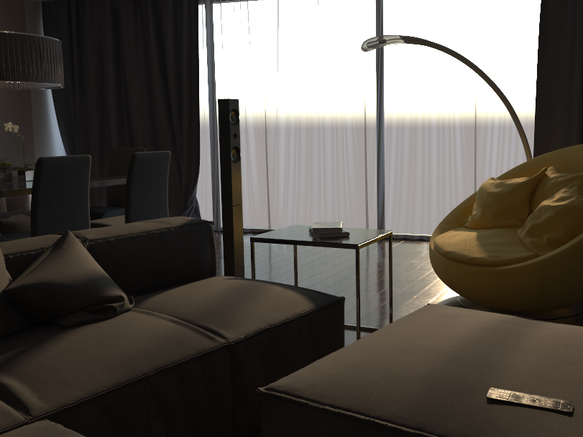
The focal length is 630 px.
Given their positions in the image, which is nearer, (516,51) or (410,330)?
(410,330)

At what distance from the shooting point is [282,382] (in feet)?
5.93

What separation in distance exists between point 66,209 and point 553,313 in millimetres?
2899

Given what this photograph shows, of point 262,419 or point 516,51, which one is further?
point 516,51

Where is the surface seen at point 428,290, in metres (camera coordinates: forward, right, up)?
(4.27, 0.94, -0.49)

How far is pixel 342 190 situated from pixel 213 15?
7.57 ft

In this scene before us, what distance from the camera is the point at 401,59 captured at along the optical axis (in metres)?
6.03

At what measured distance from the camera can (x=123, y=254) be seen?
9.15 feet

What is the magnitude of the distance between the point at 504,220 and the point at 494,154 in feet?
6.64

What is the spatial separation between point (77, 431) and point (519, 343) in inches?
49.6

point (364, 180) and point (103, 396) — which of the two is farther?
point (364, 180)

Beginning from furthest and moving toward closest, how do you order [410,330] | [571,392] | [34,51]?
[34,51] → [410,330] → [571,392]

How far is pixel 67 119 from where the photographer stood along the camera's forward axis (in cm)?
760

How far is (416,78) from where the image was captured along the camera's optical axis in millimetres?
5963

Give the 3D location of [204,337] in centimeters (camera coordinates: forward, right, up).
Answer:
(220, -29, -40)

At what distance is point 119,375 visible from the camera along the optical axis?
1.92 metres

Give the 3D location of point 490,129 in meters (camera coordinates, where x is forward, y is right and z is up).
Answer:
(5.71, 1.85, 0.83)

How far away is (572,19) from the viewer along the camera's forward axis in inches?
198

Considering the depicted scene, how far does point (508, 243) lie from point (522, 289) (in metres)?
0.41

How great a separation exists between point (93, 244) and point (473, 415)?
1775mm

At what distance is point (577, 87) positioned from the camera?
197 inches

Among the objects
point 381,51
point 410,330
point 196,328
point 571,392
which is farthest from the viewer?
point 381,51

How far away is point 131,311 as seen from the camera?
2.43 meters
